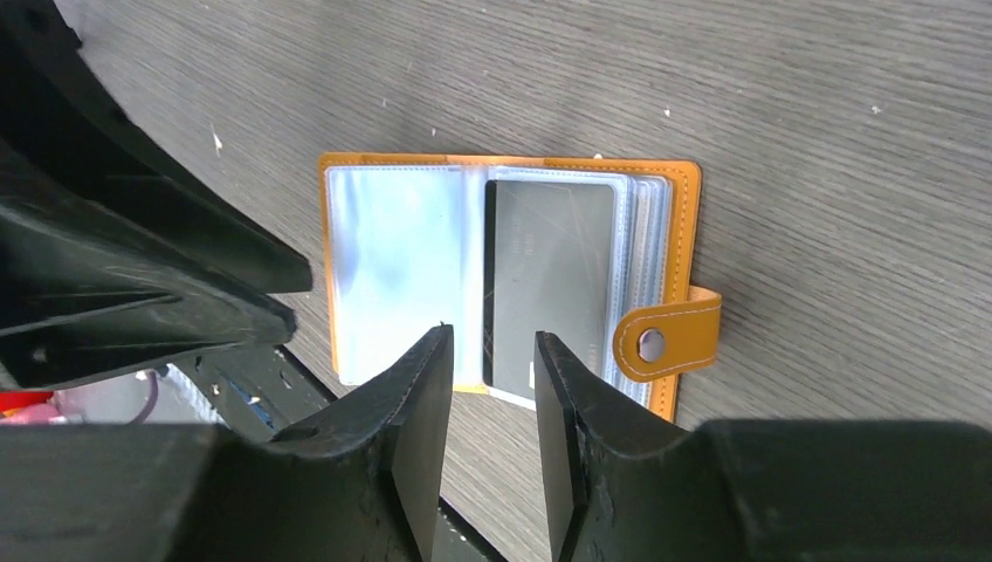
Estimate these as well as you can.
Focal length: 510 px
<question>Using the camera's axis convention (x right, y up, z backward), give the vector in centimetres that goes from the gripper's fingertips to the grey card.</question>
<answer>[2.3, 3.1, -3.7]</answer>
